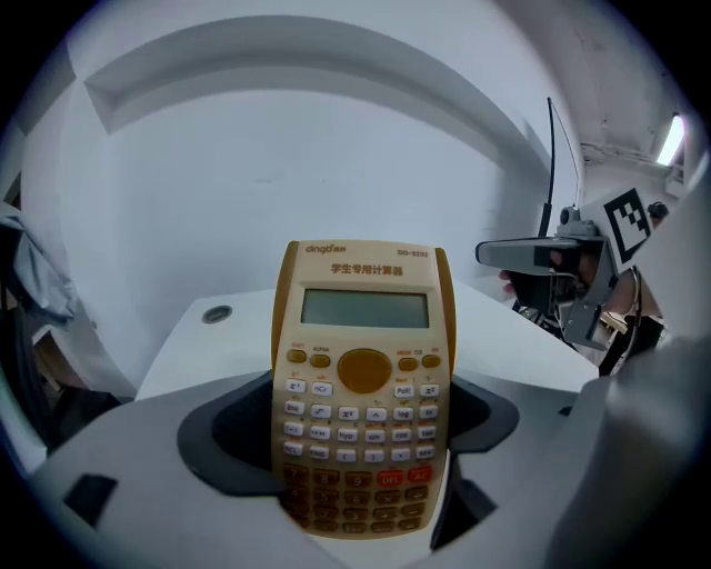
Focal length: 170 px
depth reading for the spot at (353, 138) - 0.43 m
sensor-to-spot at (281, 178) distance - 0.41 m
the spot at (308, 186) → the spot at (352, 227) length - 0.19 m
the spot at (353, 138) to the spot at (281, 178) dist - 0.26 m
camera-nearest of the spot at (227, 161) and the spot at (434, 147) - the spot at (227, 161)
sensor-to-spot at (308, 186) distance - 0.45 m
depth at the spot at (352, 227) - 0.55 m
